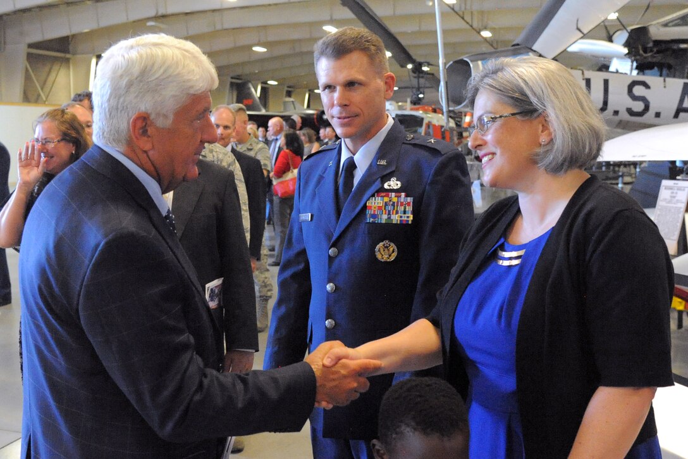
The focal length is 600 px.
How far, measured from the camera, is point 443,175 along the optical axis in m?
1.73

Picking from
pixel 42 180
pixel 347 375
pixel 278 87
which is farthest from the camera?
pixel 278 87

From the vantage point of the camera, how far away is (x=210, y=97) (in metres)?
1.26

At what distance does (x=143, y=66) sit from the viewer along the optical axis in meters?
1.10

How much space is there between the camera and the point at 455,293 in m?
1.45

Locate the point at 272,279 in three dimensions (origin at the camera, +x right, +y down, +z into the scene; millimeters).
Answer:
(-791, 556, 6645)

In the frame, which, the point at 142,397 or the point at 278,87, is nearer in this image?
the point at 142,397

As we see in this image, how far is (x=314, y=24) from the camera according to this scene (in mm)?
19469

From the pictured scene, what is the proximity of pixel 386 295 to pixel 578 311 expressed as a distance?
2.17 feet

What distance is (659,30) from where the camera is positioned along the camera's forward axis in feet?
25.1

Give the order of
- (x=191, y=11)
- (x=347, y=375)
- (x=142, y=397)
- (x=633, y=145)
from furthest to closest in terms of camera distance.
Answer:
(x=191, y=11) > (x=633, y=145) > (x=347, y=375) > (x=142, y=397)

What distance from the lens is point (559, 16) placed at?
20.0ft

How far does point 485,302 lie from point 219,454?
71 cm

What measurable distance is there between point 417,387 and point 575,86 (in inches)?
29.1

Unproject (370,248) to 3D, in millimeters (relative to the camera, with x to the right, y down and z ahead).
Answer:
(78, 55, 1735)

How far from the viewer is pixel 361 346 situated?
5.09 ft

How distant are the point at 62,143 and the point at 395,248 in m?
1.58

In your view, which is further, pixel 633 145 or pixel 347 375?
pixel 633 145

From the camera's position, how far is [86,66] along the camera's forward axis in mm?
17734

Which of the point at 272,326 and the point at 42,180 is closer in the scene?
the point at 272,326

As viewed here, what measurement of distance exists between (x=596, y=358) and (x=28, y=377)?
1.14 meters

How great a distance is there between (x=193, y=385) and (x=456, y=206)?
930 millimetres

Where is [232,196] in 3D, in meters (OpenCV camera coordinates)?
(-0.40, -0.12, 2.17)
